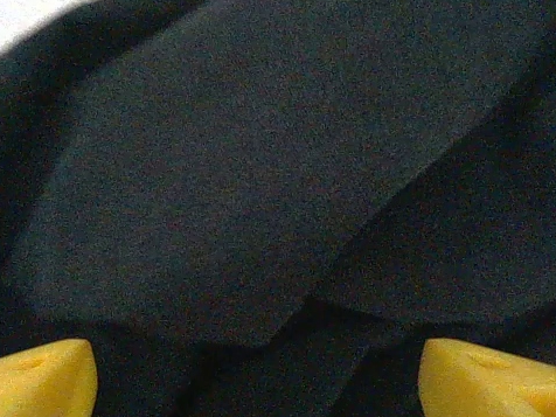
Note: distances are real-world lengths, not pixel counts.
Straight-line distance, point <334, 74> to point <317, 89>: 0.6 cm.
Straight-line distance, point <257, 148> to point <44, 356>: 6.1 cm.
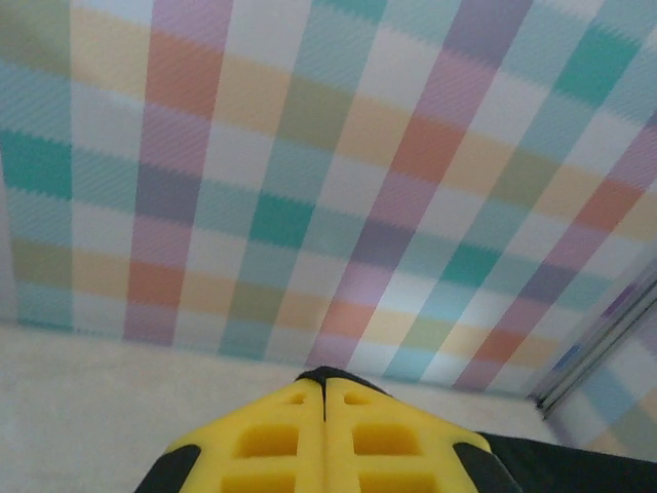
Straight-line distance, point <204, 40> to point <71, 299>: 48.7 cm.
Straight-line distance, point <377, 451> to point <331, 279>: 64.1 cm.
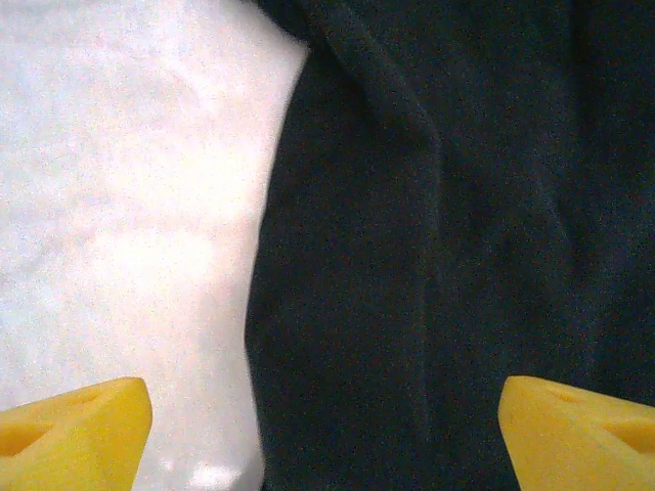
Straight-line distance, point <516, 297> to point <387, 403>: 8.5 cm.
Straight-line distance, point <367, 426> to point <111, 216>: 15.3 cm.
